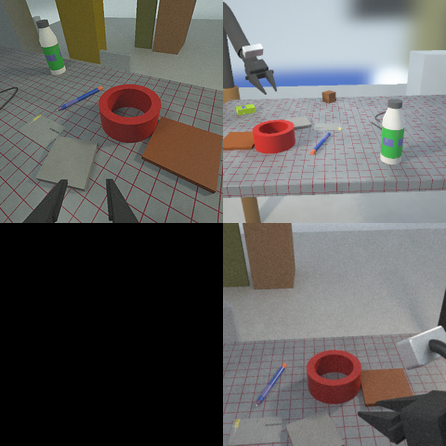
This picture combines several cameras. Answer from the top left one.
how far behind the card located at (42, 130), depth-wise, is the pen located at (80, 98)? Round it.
about 5 centimeters
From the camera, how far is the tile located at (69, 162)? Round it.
about 22 centimeters
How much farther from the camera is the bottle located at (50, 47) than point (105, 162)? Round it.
about 16 centimeters
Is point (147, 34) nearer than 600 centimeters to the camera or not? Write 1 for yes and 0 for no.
1
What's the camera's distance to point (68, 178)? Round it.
about 21 centimeters
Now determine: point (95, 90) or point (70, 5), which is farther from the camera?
point (70, 5)
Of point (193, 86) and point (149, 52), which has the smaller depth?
point (193, 86)
